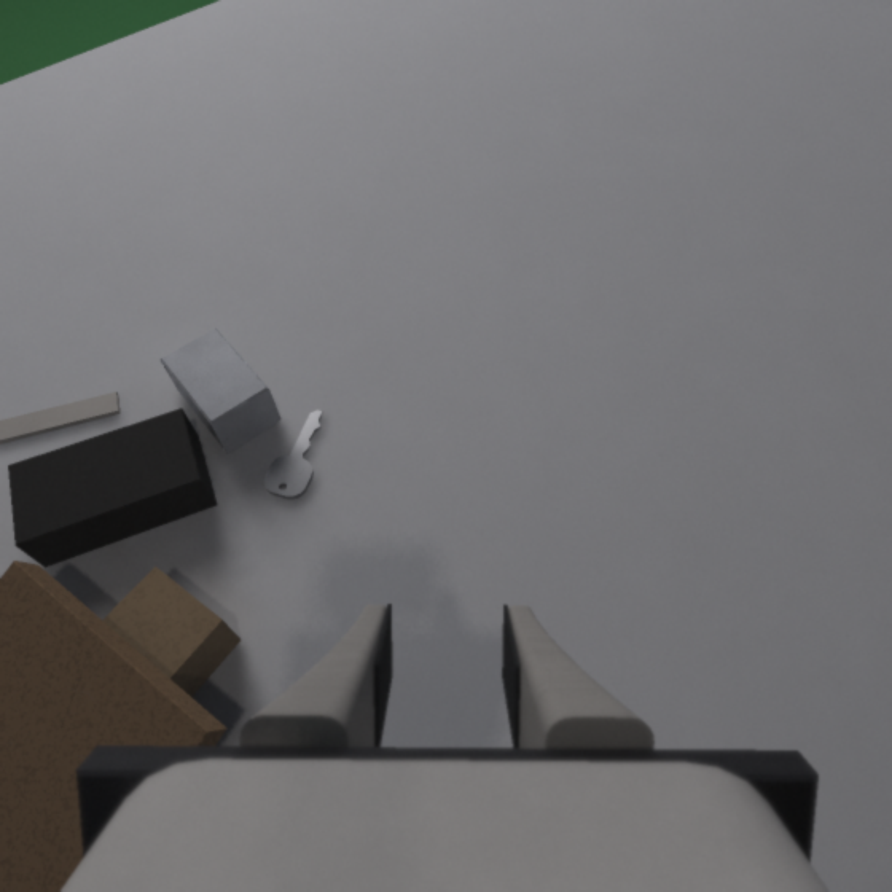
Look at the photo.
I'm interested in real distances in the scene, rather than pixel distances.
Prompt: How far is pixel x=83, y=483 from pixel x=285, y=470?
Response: 9.2 cm

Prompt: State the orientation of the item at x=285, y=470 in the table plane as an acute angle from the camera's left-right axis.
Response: 73 deg

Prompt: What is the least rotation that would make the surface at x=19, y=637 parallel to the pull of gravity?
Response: 73 deg

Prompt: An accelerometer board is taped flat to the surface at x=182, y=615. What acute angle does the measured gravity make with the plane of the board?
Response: 90 deg

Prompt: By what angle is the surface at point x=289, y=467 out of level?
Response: 0 deg

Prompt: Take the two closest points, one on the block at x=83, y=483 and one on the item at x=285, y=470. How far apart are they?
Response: 2.4 cm

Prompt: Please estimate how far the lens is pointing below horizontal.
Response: 58 deg

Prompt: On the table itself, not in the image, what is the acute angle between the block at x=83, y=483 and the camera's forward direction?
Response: 69 deg

